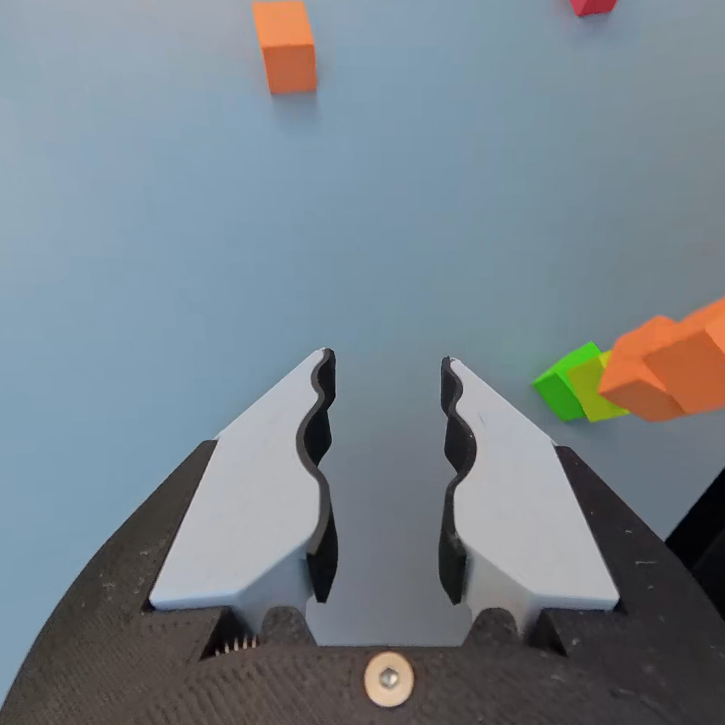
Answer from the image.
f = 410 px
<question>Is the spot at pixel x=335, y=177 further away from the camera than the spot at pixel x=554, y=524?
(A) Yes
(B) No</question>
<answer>A</answer>
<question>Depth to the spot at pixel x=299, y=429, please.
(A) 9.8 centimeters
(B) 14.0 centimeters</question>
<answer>A</answer>
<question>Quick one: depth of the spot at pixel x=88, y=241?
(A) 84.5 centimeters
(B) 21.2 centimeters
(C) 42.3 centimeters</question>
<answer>B</answer>
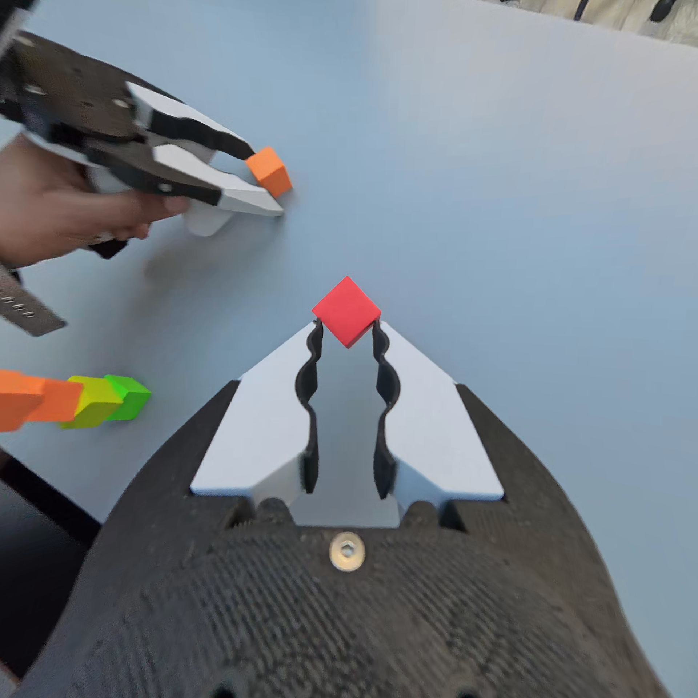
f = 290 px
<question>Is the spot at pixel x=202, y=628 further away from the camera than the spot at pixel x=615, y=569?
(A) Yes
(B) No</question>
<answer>B</answer>
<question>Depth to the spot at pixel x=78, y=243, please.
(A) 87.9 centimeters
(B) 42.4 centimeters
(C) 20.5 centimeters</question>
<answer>C</answer>
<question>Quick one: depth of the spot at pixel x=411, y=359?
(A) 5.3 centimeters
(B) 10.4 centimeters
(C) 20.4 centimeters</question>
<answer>B</answer>
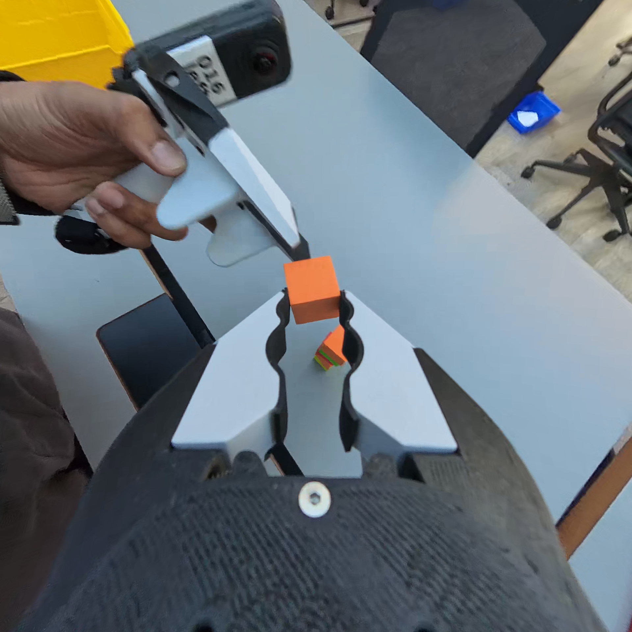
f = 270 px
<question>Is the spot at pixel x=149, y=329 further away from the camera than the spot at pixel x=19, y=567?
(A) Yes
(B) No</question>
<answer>A</answer>
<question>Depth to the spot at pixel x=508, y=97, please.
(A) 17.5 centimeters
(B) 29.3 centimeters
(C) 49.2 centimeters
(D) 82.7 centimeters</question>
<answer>C</answer>
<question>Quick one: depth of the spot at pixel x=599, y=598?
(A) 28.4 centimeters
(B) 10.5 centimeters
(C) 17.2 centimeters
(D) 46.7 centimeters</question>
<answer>A</answer>
